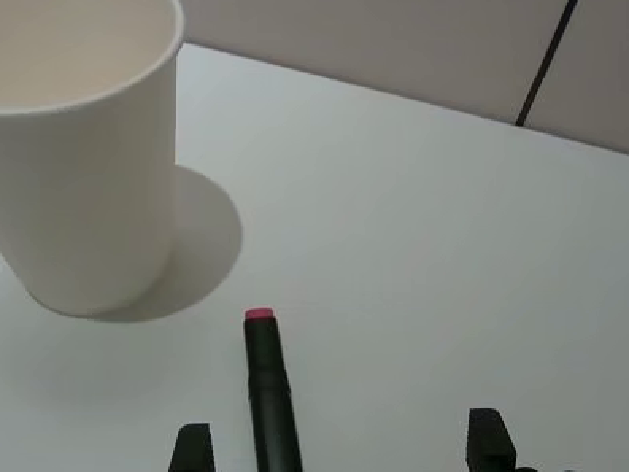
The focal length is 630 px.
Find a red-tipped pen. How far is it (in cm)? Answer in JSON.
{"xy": [273, 423], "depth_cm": 22.1}
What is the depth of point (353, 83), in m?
0.368
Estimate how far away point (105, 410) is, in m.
0.239
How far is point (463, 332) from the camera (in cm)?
27.4
